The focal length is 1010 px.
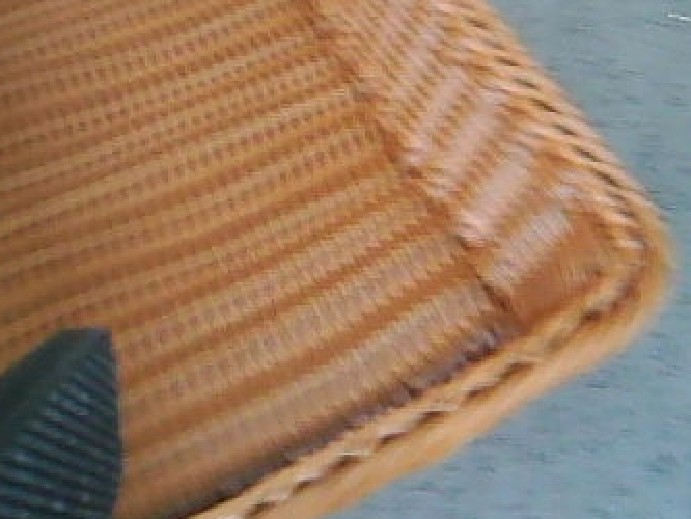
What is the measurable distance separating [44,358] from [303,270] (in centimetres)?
24.9

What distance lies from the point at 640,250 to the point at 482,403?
62 millimetres

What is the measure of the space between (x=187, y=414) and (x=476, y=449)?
0.09 meters

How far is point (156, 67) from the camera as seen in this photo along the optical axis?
0.41 meters

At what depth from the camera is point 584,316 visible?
27.1 cm

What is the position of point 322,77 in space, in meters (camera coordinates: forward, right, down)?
(0.400, -0.009, -0.072)

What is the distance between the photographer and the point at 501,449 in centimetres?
32.0

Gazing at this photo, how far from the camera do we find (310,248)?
14.01 inches

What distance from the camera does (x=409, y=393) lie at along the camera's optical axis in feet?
1.05

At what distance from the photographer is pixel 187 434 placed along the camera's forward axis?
1.063 feet

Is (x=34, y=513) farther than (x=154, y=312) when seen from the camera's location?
No

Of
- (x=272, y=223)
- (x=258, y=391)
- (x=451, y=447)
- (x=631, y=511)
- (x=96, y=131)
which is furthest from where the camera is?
(x=96, y=131)

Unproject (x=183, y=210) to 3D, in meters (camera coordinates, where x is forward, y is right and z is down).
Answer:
(0.373, -0.058, -0.018)

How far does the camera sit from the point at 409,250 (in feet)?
1.15

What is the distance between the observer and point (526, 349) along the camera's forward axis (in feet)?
0.87

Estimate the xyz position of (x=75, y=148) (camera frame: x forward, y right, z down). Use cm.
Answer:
(39.5, -10.1, -4.2)

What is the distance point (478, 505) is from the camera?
1.023 ft

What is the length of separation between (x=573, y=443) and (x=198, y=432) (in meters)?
0.11

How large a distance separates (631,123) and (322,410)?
0.16 meters

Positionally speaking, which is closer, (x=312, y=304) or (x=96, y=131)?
(x=312, y=304)

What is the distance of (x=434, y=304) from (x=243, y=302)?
63 mm

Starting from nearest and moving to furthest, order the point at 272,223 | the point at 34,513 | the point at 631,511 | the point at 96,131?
the point at 34,513
the point at 631,511
the point at 272,223
the point at 96,131
